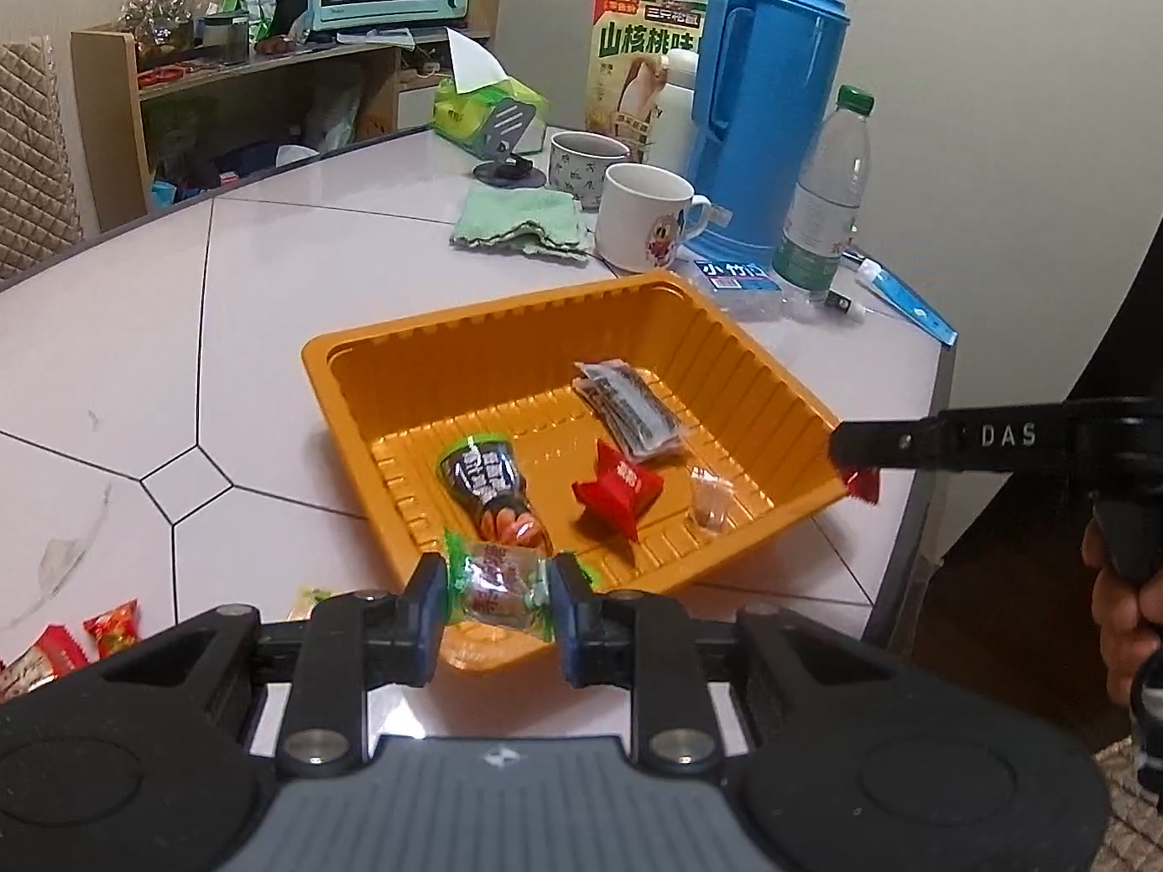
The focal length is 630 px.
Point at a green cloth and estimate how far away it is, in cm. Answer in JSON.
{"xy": [528, 219], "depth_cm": 57.2}
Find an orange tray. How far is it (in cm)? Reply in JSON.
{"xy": [402, 389], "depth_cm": 37.4}
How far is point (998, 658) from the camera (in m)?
0.95
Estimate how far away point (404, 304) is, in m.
0.50
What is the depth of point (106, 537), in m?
0.30
